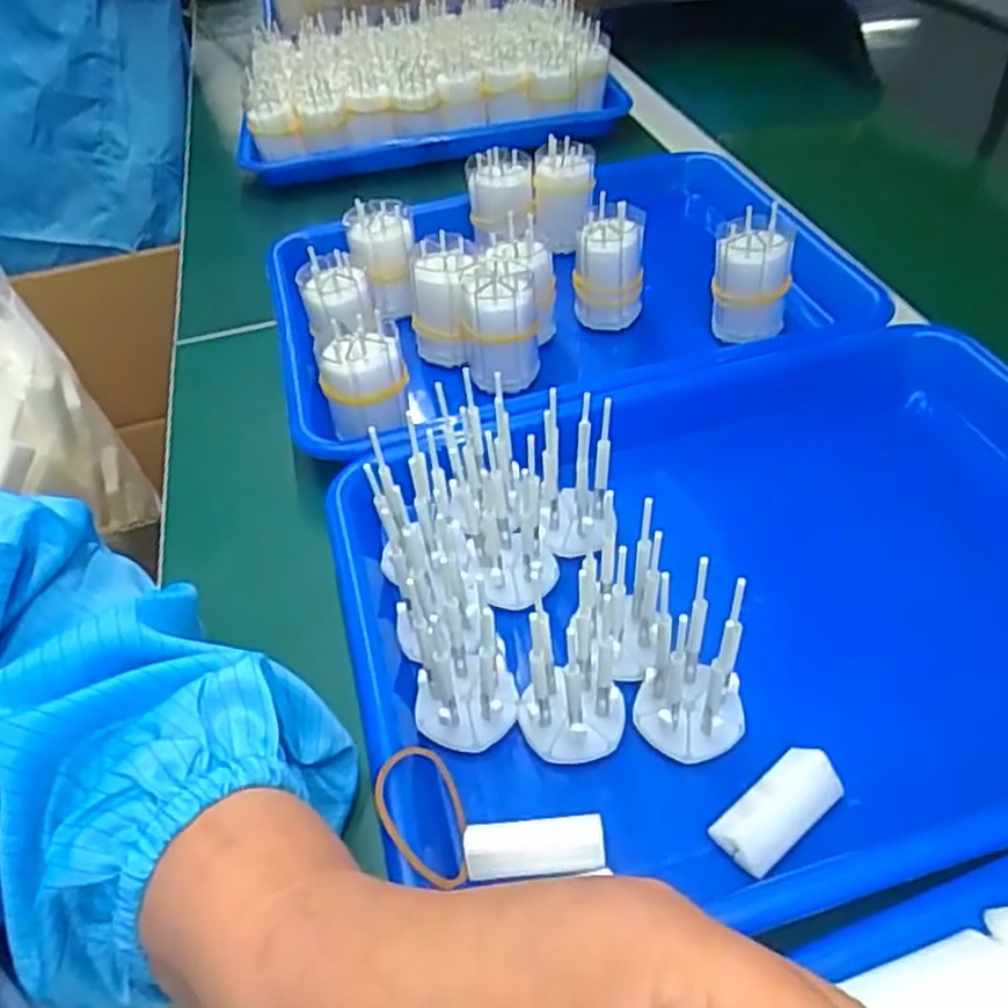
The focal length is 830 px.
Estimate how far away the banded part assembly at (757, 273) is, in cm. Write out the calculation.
Edges: (750, 206), (742, 344)
True span ≈ 7.6 cm
Span in the image = sqrt((750 - 742)^2 + (344 - 206)^2) = 138 px
Depth = focal length * true span / span in the image = 830 * 7.6 / 138 = 45.7 cm
